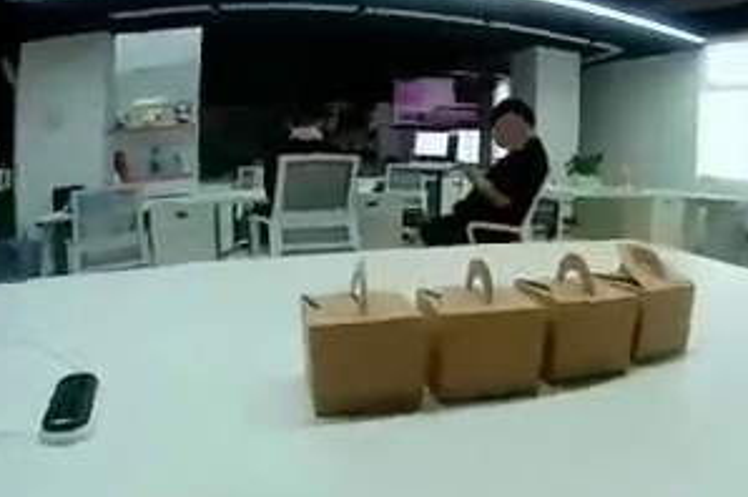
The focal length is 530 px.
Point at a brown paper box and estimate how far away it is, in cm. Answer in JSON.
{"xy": [485, 355], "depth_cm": 46.3}
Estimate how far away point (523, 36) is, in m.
6.006
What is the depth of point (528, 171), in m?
2.649
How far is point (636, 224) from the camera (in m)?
4.352
